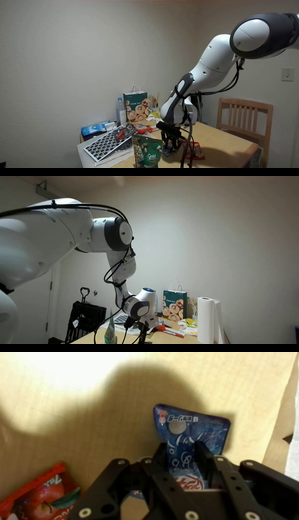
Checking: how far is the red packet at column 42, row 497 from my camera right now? 14.6 centimetres
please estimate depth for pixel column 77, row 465 16.0 centimetres
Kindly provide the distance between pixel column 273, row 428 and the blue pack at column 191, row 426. 11.3 centimetres
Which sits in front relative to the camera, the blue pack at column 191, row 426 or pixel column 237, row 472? pixel column 237, row 472
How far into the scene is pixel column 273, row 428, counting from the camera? 19.7 centimetres
